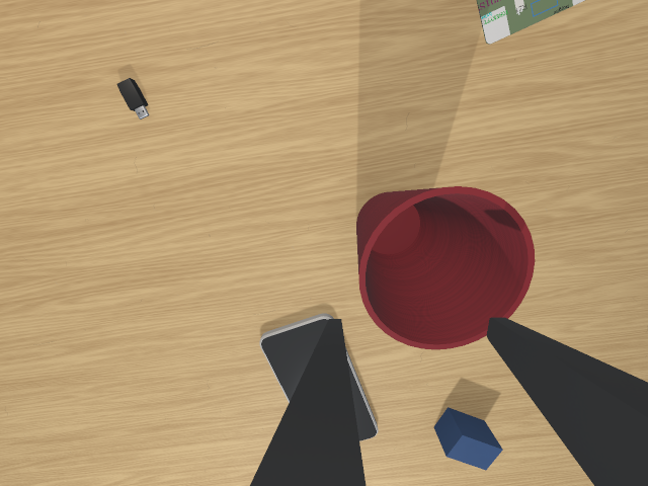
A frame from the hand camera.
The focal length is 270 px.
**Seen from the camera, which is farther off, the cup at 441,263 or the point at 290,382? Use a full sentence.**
Between the cup at 441,263 and the point at 290,382, the greater distance from the camera belongs to the point at 290,382.

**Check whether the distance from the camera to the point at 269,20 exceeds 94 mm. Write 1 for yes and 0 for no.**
1

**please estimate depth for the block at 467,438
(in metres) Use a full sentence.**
Along the camera's viewing axis, the block at 467,438 is 0.26 m out.

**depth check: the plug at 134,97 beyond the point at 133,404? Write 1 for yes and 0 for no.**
0

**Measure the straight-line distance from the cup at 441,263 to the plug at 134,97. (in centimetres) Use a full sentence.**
distance from the cup at 441,263 to the plug at 134,97 is roughly 25 cm

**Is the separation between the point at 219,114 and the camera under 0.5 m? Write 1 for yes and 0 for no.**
1

